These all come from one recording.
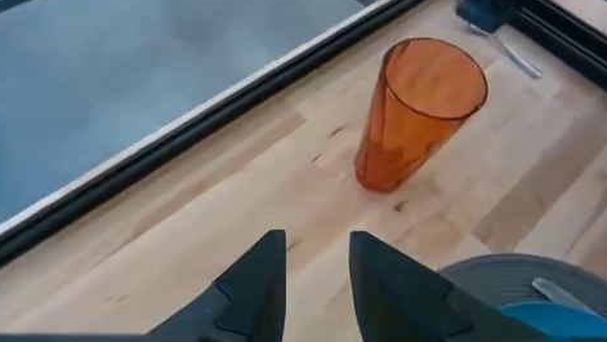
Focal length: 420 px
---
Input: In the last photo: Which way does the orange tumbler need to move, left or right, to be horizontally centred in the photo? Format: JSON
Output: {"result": "left"}
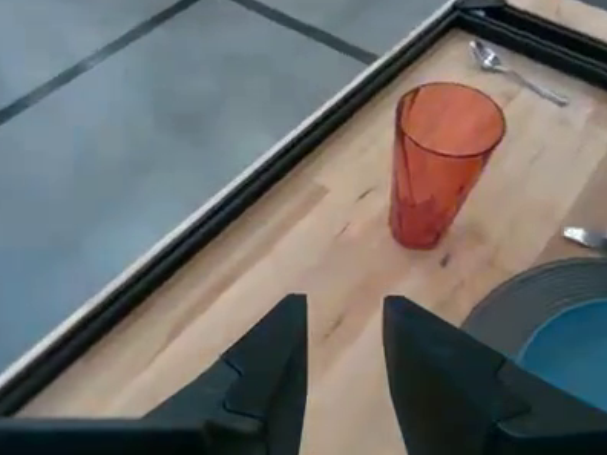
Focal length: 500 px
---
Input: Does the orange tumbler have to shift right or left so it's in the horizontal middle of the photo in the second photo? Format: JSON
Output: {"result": "left"}
